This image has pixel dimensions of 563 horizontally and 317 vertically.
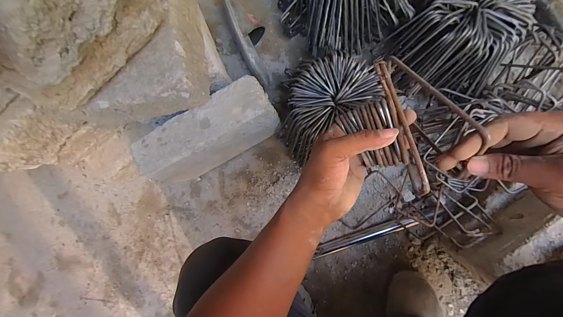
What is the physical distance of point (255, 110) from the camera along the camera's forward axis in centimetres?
42.9

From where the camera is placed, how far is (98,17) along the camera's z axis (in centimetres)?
24.5

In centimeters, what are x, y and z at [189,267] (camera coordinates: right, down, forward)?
(-12.3, 14.6, 33.0)

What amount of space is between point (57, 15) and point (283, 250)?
29.4 centimetres

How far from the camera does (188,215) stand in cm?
64.8

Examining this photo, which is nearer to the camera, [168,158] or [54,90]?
[54,90]

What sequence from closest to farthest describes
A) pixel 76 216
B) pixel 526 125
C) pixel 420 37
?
pixel 526 125, pixel 420 37, pixel 76 216

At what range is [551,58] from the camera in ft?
1.400

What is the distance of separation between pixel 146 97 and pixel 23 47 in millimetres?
144

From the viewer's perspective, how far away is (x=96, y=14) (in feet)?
0.794

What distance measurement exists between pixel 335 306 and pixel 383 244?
18.5 centimetres

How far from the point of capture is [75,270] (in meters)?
0.685

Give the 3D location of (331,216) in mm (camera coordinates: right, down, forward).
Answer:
(51, 59, 252)

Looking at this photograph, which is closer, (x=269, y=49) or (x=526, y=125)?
(x=526, y=125)

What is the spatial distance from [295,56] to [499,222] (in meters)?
0.560

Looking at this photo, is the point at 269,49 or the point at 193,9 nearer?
the point at 193,9

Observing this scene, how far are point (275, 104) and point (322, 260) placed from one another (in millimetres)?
398

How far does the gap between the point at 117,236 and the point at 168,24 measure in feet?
1.955

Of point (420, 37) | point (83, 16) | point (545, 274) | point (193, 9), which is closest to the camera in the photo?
point (83, 16)

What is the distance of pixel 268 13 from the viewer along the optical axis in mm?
656

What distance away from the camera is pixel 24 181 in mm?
759

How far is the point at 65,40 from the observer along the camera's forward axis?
238 mm

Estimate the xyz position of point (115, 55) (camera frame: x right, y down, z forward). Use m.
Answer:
(-0.213, -0.133, 0.318)
